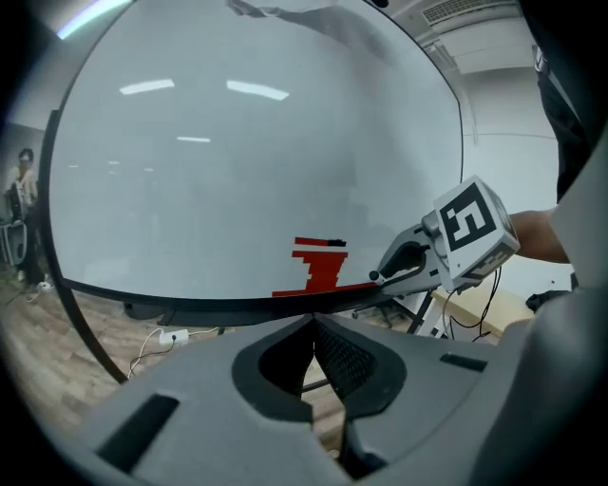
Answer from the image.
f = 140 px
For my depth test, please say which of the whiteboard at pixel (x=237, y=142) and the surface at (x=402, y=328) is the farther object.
the surface at (x=402, y=328)
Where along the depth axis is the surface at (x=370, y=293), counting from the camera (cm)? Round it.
roughly 30 cm
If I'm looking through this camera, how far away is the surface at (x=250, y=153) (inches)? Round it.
roughly 6 in
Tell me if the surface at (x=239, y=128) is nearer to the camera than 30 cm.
yes
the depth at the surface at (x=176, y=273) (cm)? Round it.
roughly 15 cm
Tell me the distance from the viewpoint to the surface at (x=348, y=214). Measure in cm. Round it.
roughly 23 cm
